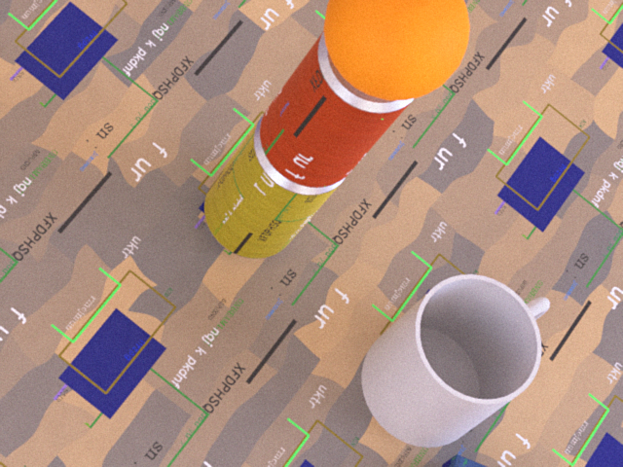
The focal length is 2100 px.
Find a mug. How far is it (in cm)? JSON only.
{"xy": [461, 350], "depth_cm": 144.2}
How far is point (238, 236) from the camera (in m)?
1.39
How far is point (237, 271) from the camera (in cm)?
141.3
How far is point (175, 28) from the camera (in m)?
1.47
